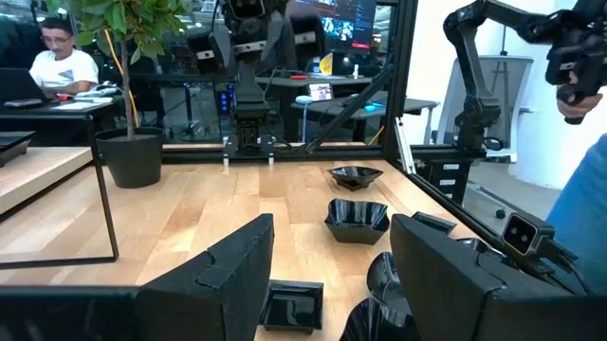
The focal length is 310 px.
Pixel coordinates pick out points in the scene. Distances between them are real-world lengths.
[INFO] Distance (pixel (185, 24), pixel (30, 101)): 1.663 m
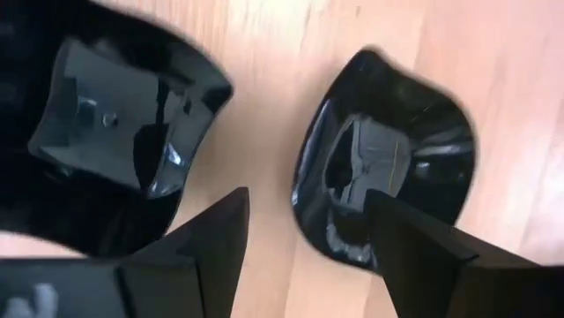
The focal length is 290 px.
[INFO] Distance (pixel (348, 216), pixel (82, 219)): 0.113 m
